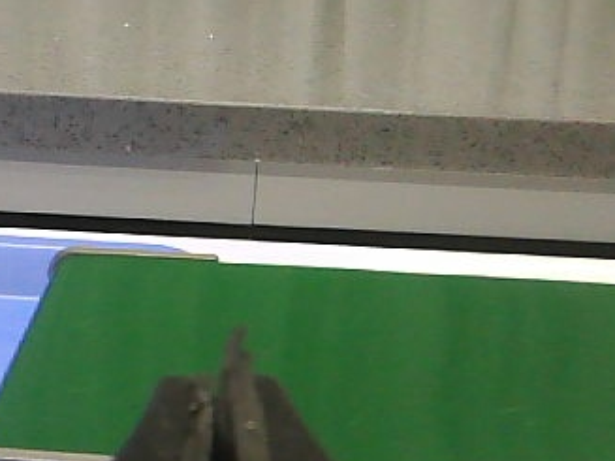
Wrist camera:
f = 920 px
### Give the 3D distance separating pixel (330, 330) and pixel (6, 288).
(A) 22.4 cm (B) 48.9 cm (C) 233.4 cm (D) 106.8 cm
(A)

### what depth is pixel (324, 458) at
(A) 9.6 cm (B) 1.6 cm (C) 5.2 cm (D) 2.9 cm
(A)

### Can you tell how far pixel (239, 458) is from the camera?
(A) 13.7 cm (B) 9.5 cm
(B)

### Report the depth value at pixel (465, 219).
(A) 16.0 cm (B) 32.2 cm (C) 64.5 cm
(C)

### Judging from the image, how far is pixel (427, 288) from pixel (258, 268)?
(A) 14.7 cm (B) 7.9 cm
(B)

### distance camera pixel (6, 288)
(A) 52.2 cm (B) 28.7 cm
(A)

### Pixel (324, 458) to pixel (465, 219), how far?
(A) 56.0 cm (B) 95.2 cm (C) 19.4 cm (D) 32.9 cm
(A)

